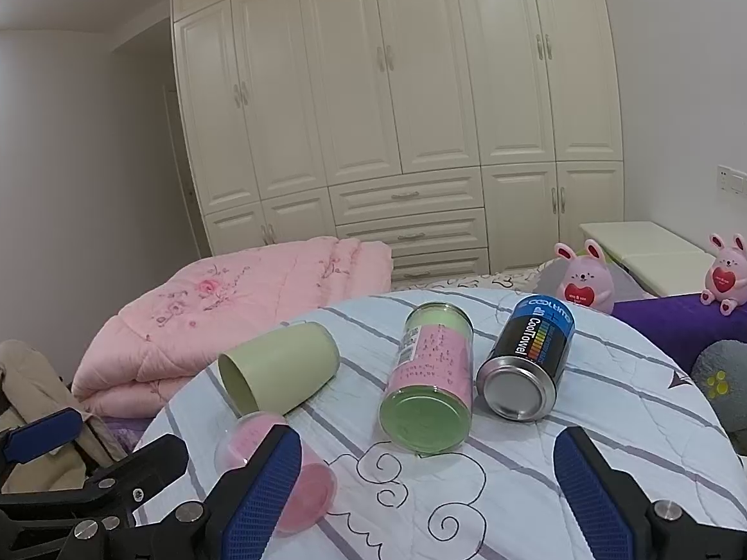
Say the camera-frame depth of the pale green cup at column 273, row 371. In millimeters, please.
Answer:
About 321 mm from the camera.
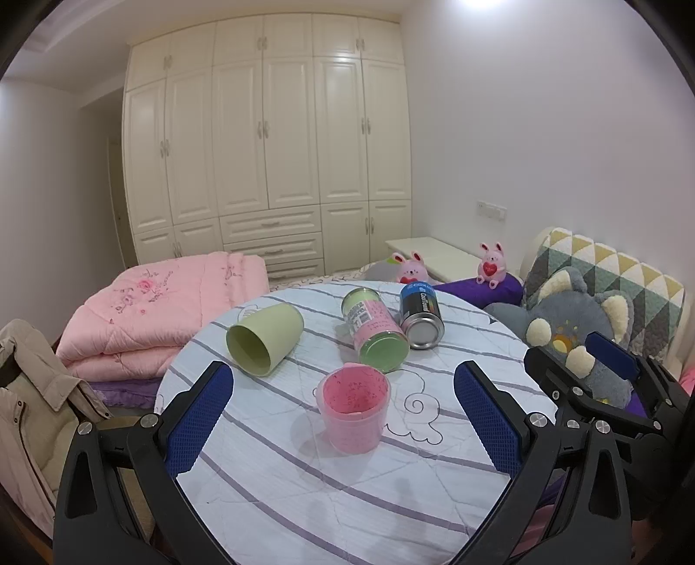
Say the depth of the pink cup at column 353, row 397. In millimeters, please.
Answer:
About 258 mm from the camera.
